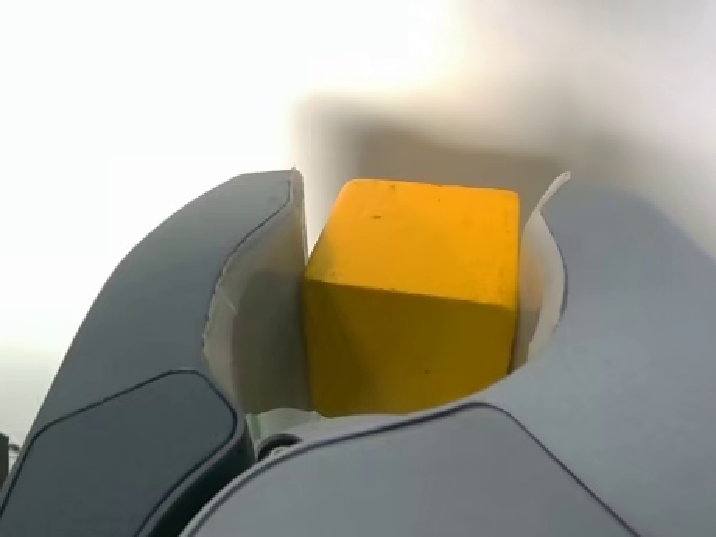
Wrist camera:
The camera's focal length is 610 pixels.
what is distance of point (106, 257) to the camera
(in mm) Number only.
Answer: 234
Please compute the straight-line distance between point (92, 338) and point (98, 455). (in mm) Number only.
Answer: 19
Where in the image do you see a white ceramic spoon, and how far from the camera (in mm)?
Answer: not in the image
